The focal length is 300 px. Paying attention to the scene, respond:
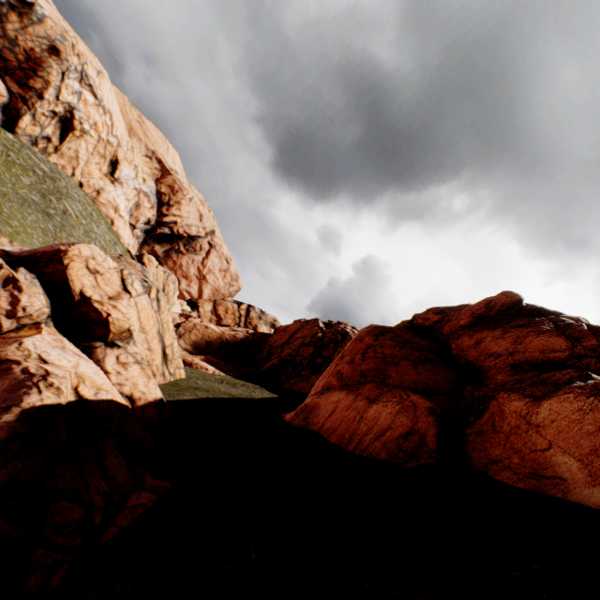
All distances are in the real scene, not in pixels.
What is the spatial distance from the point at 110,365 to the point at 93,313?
2.55 meters

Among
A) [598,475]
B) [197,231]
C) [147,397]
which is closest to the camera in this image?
[598,475]

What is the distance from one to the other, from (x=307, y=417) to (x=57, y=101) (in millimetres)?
40549

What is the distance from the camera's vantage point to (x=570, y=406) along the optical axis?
700 cm

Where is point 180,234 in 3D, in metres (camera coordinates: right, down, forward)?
(-22.01, -12.00, 55.25)

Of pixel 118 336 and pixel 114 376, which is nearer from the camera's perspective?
pixel 114 376

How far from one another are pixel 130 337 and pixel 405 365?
43.6 feet

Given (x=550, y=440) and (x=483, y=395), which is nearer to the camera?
(x=550, y=440)

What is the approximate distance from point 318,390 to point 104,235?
107 feet

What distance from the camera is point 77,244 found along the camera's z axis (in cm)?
1427

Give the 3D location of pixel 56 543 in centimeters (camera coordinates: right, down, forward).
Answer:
(-495, 495, 611)

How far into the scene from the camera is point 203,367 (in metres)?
25.8

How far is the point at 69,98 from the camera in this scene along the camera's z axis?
32.0 metres

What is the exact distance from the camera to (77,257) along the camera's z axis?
13.7 meters

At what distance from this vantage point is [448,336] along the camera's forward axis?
12.8 meters

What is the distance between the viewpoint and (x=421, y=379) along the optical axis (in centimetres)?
1207

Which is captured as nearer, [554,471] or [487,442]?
[554,471]

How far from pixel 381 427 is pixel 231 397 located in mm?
10994

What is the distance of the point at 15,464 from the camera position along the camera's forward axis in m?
6.45

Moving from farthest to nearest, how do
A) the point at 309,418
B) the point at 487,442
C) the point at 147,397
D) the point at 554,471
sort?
the point at 147,397, the point at 309,418, the point at 487,442, the point at 554,471

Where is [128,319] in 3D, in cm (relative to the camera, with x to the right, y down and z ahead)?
(-869, 98, 1523)

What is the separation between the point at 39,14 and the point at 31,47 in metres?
3.33

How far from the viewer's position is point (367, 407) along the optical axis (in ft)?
36.4
